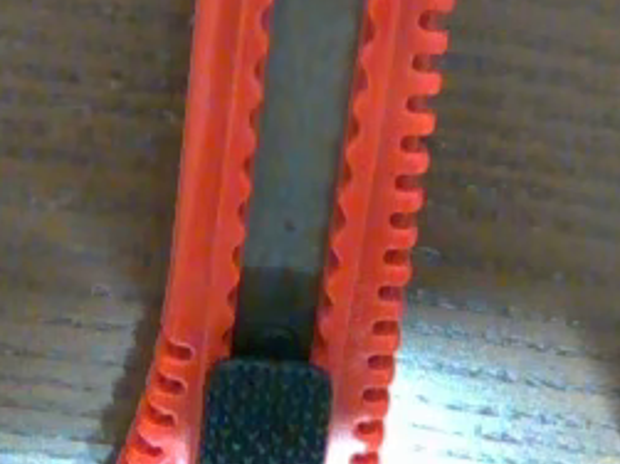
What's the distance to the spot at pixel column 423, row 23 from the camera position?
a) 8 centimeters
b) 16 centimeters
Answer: a
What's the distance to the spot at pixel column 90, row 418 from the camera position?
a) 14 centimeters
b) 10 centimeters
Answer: b
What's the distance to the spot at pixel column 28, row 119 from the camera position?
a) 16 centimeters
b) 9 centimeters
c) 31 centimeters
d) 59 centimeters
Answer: b
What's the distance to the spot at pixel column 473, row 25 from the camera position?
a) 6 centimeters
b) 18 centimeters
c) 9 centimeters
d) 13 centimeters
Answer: c
